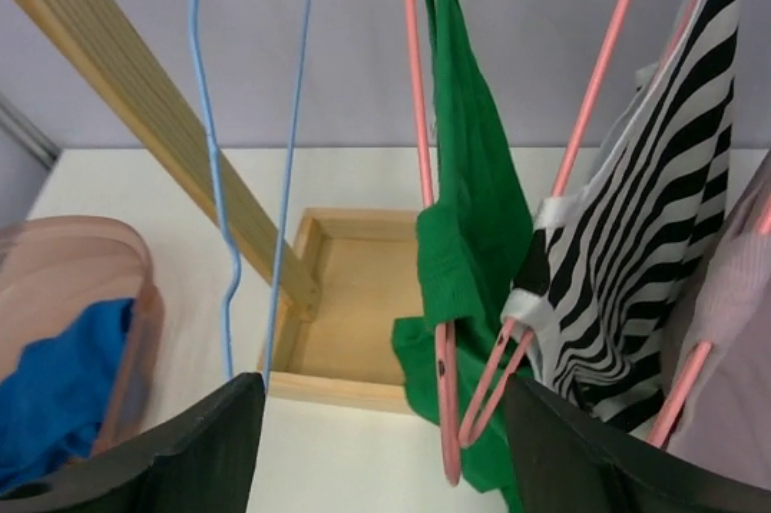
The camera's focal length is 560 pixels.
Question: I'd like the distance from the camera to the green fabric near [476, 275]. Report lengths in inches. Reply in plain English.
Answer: I'd say 9.2 inches.

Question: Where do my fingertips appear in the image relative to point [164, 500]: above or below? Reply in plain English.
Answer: The fingertips appear above point [164, 500] in the image.

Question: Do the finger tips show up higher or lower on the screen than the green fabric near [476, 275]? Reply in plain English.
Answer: The finger tips are lower in the image.

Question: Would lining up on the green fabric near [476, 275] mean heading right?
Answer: yep

